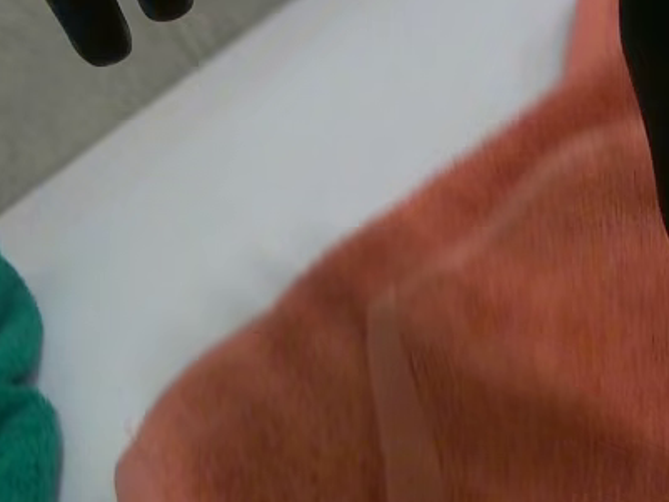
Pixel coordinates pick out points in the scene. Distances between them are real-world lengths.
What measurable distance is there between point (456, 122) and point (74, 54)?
1.392ft

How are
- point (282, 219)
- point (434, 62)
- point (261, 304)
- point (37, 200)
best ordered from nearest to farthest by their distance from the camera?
point (261, 304) → point (282, 219) → point (434, 62) → point (37, 200)

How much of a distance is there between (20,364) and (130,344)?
0.189ft

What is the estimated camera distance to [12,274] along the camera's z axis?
37.9 centimetres

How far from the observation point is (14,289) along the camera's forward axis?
1.218 ft

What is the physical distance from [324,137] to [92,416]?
19.3 cm

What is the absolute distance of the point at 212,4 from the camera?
0.656m

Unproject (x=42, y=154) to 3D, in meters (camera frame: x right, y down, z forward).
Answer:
(-0.270, -0.090, 0.610)

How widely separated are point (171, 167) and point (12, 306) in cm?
15.1

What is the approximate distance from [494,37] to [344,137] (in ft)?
0.354

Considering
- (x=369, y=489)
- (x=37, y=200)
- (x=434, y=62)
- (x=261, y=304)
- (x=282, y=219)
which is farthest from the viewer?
(x=37, y=200)

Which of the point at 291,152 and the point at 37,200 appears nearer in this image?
the point at 291,152

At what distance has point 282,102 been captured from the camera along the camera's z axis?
1.508ft

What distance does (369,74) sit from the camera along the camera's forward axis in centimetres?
42.4

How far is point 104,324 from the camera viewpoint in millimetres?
340

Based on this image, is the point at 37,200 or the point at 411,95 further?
the point at 37,200

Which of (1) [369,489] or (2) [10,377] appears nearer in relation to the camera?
(1) [369,489]

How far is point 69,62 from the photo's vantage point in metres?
0.599

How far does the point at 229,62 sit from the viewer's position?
619mm

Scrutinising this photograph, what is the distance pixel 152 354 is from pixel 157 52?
42.8 centimetres

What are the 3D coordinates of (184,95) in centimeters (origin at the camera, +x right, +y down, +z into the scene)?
(-14.0, -14.5, 60.9)

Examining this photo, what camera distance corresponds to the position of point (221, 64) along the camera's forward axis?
63.2 cm

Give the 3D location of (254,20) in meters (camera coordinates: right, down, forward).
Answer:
(-0.085, -0.244, 0.682)
